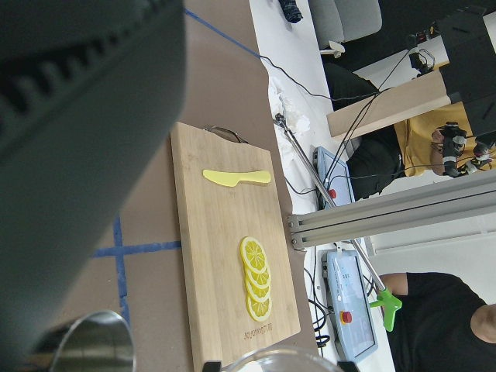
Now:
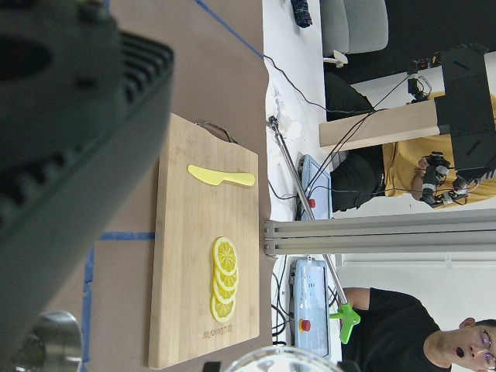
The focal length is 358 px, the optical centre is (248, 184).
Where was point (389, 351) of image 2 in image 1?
[437, 333]
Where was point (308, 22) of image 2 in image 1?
[299, 17]
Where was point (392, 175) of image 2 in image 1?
[409, 154]
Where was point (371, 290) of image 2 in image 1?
[408, 274]
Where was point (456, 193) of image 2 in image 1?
[478, 160]
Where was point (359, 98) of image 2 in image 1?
[362, 83]
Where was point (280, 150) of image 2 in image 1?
[292, 146]
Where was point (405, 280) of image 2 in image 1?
[442, 259]
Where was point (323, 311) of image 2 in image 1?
[362, 301]
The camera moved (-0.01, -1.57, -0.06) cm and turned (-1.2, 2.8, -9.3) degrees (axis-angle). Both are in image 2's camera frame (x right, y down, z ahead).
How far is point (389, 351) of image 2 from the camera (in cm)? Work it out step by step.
Match in image 1: (437, 333)
Lens distortion: small
Corrected for the turn = (437, 333) rotated by (1.2, -2.8, 9.3) degrees = (389, 347)
Disparity in y = 347 - 351 = -4 px, too small to triangulate
Estimated depth ≈ 149.9 cm
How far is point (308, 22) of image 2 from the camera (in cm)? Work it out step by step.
Match in image 1: (299, 17)
Lens distortion: small
Corrected for the turn = (299, 17) rotated by (1.2, -2.8, 9.3) degrees = (309, 18)
Disparity in y = 18 - 22 = -4 px, too small to triangulate
Estimated depth ≈ 126.9 cm
